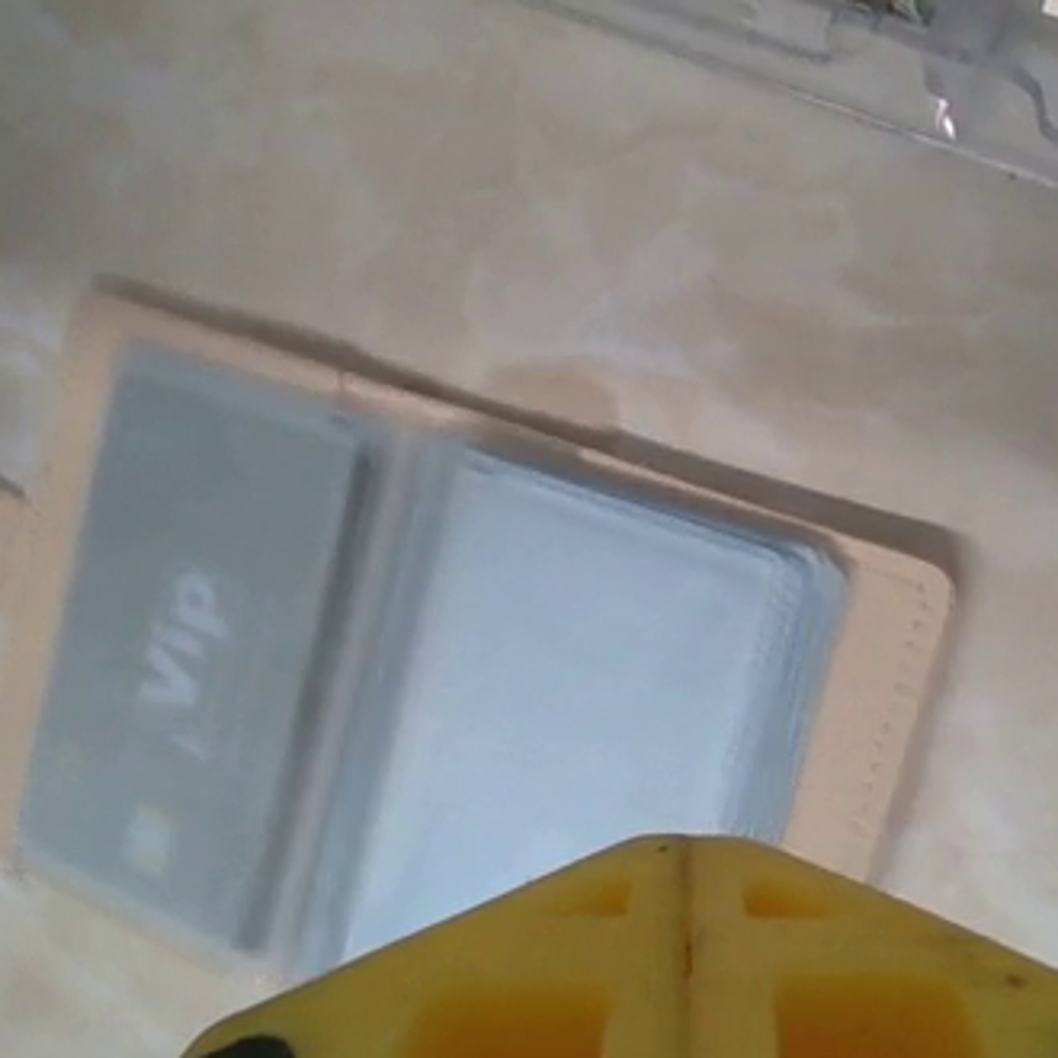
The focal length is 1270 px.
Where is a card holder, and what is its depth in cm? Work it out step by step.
Pixel: (370, 642)
Edges: (267, 965), (437, 390)
Size in the image = √((437 - 267)² + (965 - 390)²) = 600 px
Real size ≈ 9.7 cm
Depth = focal length · real size / size in the image = 1270 · 9.7 / 600 = 20.5 cm
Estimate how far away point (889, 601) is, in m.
0.18
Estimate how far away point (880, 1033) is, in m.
0.07
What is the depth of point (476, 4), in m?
0.20
